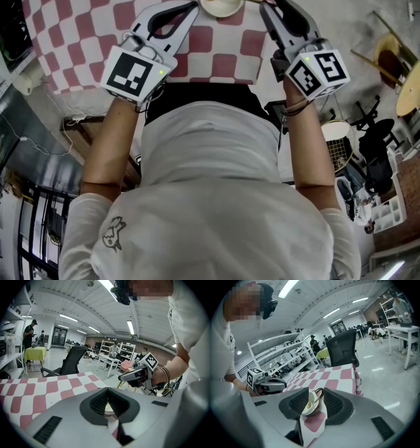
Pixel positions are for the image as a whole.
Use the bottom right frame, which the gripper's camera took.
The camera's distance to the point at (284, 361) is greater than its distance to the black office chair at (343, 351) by 5000 mm.
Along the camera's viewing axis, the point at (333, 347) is 484 mm out.
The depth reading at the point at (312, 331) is 4698 mm.
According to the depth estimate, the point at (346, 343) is 524 mm from the camera.
